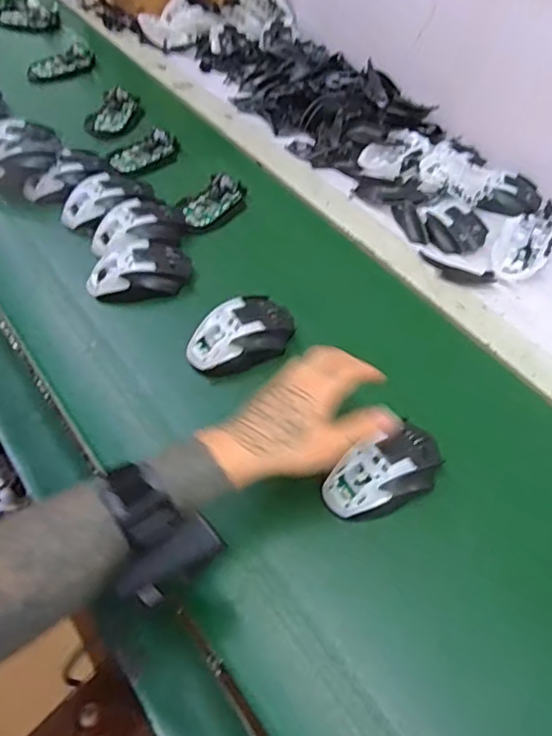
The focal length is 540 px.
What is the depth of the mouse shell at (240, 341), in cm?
58.9
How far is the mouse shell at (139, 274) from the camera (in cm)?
64.2
